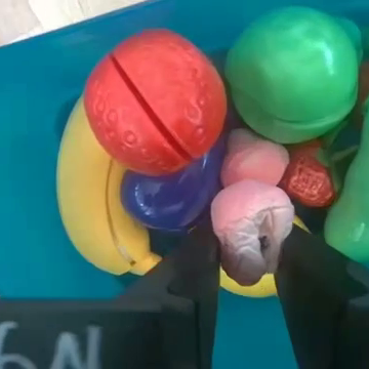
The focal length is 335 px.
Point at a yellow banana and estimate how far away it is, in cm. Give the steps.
Pixel: (88, 209)
Opposite edges: (67, 125), (123, 273)
Size in pixels = √((123 - 67)² + (273 - 125)²) = 158 px
Physical size ≈ 6.6 cm
Depth = focal length · physical size / size in pixels = 335 · 6.6 / 158 = 14.0 cm
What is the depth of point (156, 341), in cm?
3.5
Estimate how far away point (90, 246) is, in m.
0.138
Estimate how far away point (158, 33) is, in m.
0.094
